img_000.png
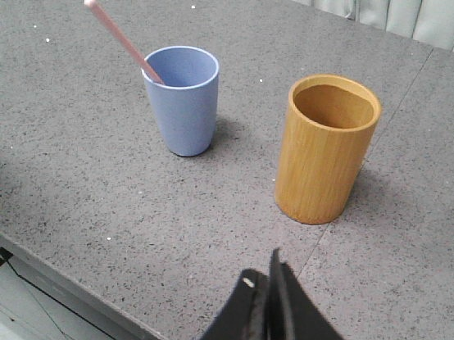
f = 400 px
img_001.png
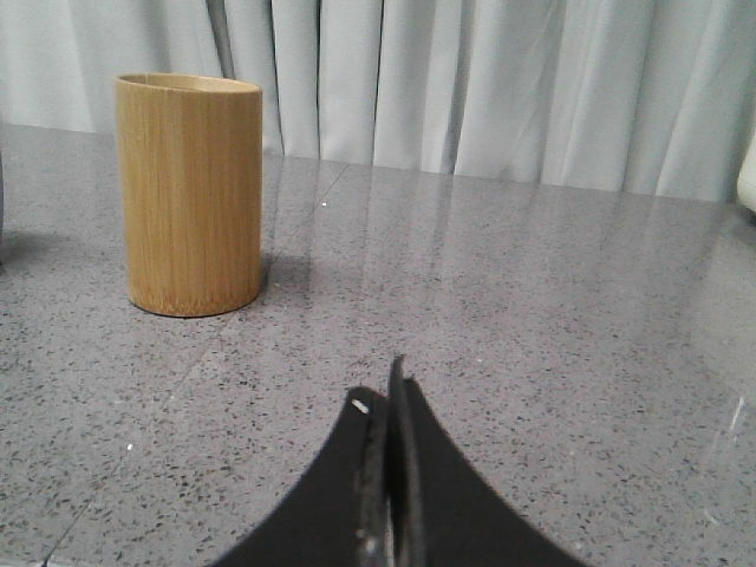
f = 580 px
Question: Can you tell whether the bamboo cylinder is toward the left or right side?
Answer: Left.

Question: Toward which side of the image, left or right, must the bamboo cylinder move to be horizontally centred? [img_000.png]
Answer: Left.

